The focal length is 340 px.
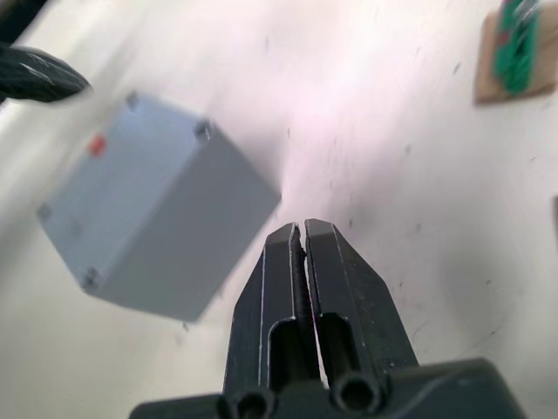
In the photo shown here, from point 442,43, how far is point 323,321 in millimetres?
162

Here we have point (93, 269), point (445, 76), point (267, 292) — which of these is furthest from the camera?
point (445, 76)

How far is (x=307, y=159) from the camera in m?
0.165

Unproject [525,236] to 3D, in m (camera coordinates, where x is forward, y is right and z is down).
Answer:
(0.116, 0.083, 0.009)

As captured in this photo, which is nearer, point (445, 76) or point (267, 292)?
point (267, 292)

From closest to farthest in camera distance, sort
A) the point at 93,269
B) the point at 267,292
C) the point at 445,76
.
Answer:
the point at 267,292 → the point at 93,269 → the point at 445,76

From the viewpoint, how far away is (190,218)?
128mm

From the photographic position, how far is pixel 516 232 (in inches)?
4.62

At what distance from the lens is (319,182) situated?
0.515ft

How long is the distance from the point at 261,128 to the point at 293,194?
4.7 centimetres

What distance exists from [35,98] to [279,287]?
232 millimetres

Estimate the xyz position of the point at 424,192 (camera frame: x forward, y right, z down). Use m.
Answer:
(0.136, 0.057, -0.006)

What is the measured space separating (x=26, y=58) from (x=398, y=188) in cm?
23.5

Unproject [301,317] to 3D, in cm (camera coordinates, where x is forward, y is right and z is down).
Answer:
(6.6, 0.4, 2.1)

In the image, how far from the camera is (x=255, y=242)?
0.531ft

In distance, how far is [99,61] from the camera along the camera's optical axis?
31.0 cm

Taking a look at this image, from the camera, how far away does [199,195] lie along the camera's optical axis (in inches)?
4.99

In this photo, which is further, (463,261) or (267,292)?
(463,261)

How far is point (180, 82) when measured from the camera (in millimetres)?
237

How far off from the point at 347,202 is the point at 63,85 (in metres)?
0.198

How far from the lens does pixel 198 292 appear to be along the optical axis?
148 mm

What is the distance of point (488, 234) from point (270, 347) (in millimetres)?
97

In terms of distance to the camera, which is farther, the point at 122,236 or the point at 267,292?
the point at 122,236
